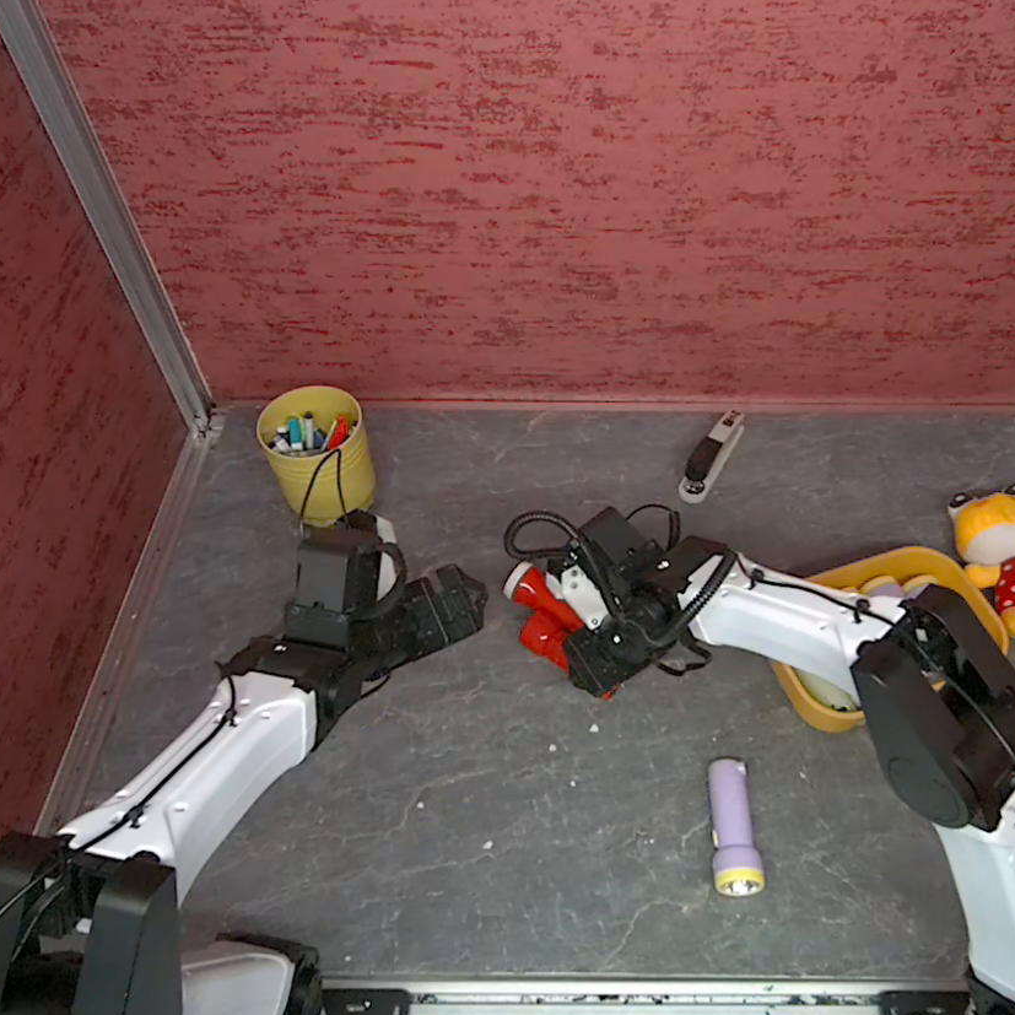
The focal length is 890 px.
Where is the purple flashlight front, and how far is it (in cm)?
(738, 867), 81.8 cm
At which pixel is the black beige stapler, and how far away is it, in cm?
(708, 458), 111.7 cm
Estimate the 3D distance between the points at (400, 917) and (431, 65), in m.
0.823
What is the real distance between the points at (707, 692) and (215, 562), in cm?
60.3
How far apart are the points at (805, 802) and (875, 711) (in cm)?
39.0
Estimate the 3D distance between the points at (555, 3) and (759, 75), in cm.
21.6
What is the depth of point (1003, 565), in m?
1.014
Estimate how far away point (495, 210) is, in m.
1.015
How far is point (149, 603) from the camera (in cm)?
105.9
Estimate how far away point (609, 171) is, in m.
0.977
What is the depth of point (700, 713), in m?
0.950
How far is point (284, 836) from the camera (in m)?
0.864
